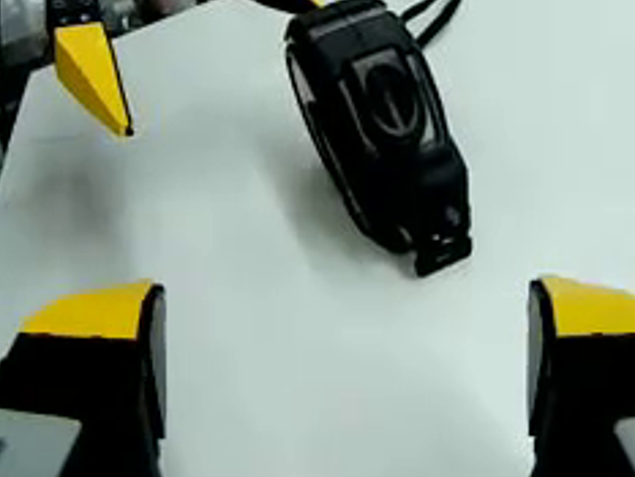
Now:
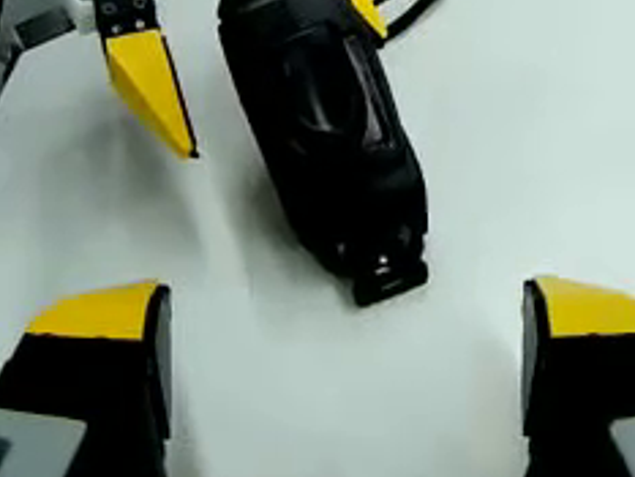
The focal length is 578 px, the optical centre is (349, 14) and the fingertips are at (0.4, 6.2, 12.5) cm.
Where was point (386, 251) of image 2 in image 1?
[439, 231]
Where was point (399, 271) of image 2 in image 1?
[453, 245]
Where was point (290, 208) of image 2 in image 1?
[353, 201]
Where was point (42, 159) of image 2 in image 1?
[72, 165]
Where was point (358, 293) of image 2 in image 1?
[420, 266]
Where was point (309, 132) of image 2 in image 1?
[380, 132]
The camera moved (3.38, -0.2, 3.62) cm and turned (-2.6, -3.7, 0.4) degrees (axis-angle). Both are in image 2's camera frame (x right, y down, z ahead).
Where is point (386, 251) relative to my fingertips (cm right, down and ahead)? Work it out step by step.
Match in image 1: (439, 231)
Lens distortion: large, but it has little effect on this depth
With the camera's turn undone = (439, 231) rotated by (2.6, 3.7, -0.4) degrees = (477, 203)
Shift in x = 477 - 386 = 91 px
Pixels from centre = 477 - 349 = 128 px
Depth = (focal length * move right - pixels from centre * move ahead) / shift = (578 * 3.38 - 128 * 3.62) / 91 = (1953.64 - 463.36) / 91 = 1490.28 / 91 = 16.4 cm
Right of the camera ≈ 1.1 cm
Down from the camera ≈ 7.2 cm
Offset = (right, down, depth) - fingertips = (1.1, 7.2, 16.4) - (0.4, 6.2, 12.5) = (0.7, 1.0, 3.9) cm
Between the fingers? no
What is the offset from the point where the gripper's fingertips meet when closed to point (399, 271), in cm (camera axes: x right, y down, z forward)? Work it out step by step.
Match in image 1: (453, 245)
Lens distortion: large, but it has little effect on this depth
With the camera's turn undone = (453, 245) rotated by (2.6, 3.7, -0.4) degrees = (491, 217)
Shift in x = 491 - 399 = 92 px
Pixels from centre = 491 - 349 = 142 px
Depth = (focal length * move right - pixels from centre * move ahead) / shift = (578 * 3.38 - 142 * 3.62) / 92 = (1953.64 - 514.04) / 92 = 1439.6 / 92 = 15.6 cm
Right of the camera ≈ 1.5 cm
Down from the camera ≈ 7.5 cm
Offset = (right, down, depth) - fingertips = (1.5, 7.5, 15.6) - (0.4, 6.2, 12.5) = (1.1, 1.3, 3.1) cm
Between the fingers? no
